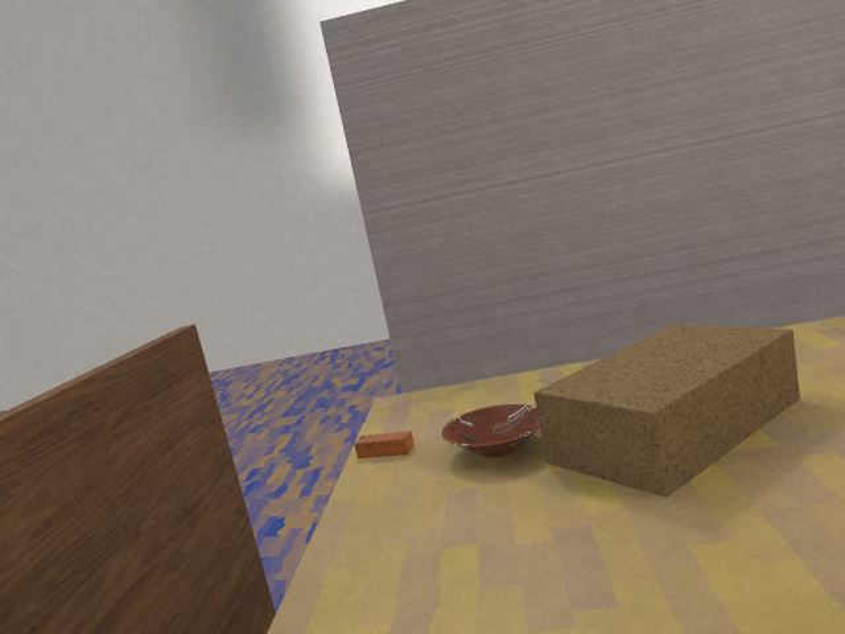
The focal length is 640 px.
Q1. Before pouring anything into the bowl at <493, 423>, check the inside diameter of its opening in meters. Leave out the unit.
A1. 0.087

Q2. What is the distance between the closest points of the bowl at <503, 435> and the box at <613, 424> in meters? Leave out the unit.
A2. 0.012

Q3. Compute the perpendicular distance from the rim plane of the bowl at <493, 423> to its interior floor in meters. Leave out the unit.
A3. 0.021

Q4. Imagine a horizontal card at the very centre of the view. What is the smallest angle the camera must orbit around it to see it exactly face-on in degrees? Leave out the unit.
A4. 80

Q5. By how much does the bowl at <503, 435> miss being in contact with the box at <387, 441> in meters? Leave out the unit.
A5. 0.042

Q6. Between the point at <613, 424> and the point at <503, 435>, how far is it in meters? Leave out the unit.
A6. 0.152

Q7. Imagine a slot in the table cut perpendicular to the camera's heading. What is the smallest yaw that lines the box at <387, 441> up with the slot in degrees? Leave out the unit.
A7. 17

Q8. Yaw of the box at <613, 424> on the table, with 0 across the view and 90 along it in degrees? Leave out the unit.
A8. 37

